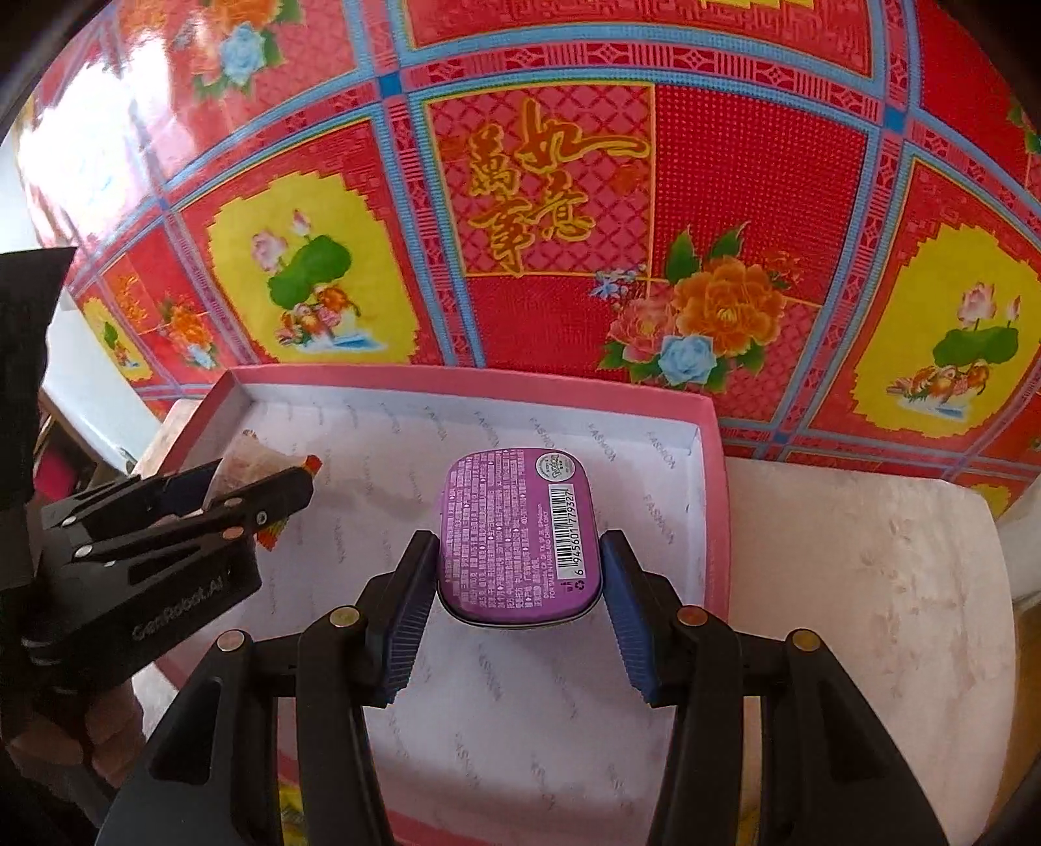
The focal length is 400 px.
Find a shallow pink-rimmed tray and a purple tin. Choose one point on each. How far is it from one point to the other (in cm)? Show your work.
Shallow pink-rimmed tray: pixel (522, 738), depth ≈ 10.7 cm
Purple tin: pixel (518, 527), depth ≈ 11.5 cm
Difference in the image plane ≈ 7.6 cm
Depth difference = 11.5 - 10.7 = 0.8 cm
Straight-line distance = √(difference in the image plane² + depth difference²) = √(7.6² + 0.8²) = 7.6 cm
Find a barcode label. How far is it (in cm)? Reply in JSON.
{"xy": [569, 562], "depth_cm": 10.8}
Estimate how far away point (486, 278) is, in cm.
13.5
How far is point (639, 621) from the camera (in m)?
0.08
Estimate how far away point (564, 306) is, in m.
0.14
